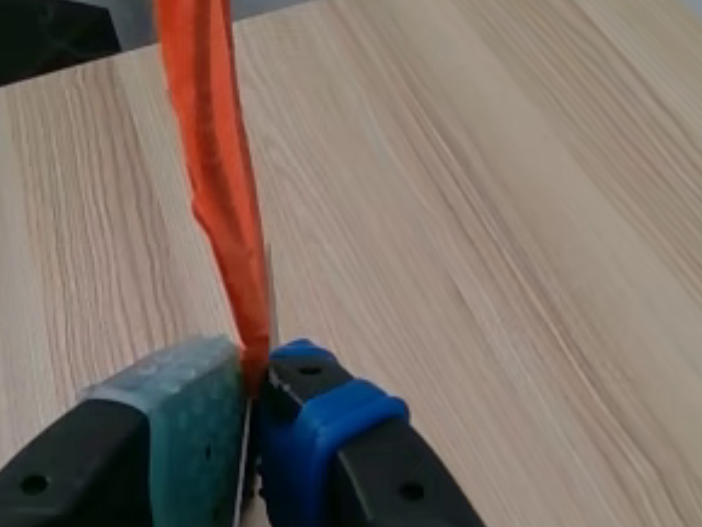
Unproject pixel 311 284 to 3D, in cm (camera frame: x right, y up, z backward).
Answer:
(-2.3, -1.2, -53.7)

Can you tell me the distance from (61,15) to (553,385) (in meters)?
0.997

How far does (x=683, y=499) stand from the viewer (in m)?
0.423

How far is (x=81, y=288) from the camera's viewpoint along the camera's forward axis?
21.78 inches

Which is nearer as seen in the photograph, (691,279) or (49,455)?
(49,455)

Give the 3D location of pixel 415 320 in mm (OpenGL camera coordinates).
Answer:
(34, -31, -512)

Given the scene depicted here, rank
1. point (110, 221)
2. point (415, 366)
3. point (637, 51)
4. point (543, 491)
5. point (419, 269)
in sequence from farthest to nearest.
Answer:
point (637, 51) > point (110, 221) > point (419, 269) > point (415, 366) > point (543, 491)

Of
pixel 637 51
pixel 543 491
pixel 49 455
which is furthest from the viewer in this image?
pixel 637 51

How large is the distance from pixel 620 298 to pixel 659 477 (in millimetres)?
110

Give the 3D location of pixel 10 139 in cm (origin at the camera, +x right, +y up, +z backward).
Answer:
(-23.3, 8.5, -65.7)

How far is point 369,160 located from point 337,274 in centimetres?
9.7

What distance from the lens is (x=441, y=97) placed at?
64.3 cm

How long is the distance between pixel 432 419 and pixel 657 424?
4.26 inches

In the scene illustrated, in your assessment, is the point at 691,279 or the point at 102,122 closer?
the point at 691,279

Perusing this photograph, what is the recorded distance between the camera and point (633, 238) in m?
0.539

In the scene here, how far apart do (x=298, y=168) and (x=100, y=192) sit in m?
0.128

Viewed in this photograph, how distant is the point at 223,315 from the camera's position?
0.527 meters

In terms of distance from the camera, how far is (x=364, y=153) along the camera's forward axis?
61.1cm

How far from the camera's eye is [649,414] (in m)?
0.457

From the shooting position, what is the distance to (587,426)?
45.4cm

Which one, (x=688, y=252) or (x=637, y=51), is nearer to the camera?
(x=688, y=252)

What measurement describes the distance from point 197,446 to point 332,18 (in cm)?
64.3

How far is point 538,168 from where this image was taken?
58.6 centimetres
